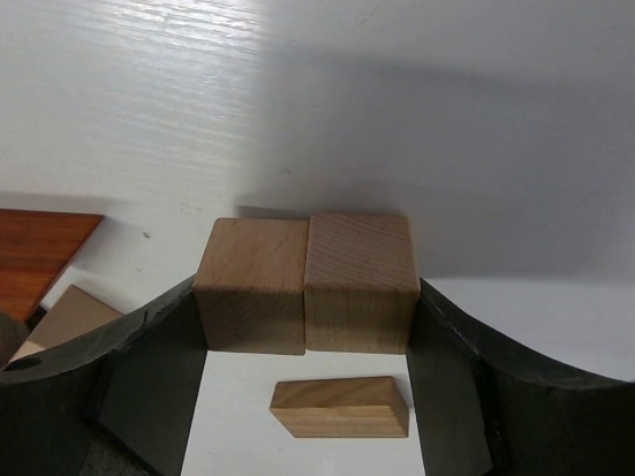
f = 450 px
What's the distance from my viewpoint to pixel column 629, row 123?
about 105mm
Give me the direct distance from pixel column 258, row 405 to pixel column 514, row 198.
about 178mm
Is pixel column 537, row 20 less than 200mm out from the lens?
yes
